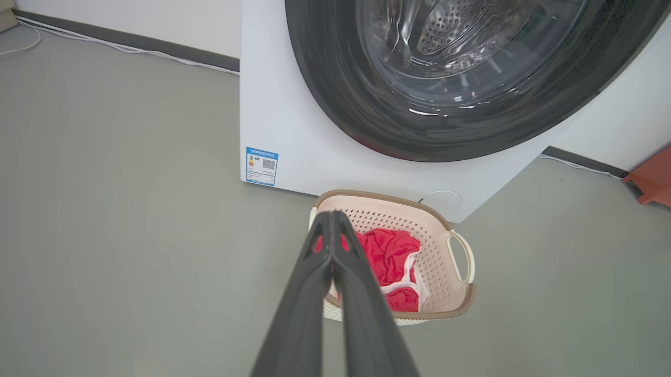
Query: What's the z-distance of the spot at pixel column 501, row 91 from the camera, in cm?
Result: Estimated at 42.1 centimetres.
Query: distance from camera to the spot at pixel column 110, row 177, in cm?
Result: Approximately 58.1 centimetres.
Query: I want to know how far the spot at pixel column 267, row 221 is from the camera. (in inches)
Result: About 23.7 inches from the camera.
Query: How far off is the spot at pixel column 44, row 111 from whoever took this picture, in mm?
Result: It's about 641 millimetres away.
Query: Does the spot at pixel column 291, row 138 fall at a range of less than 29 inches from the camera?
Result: Yes.
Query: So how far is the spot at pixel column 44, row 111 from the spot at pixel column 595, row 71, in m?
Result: That's roughly 1.184 metres.
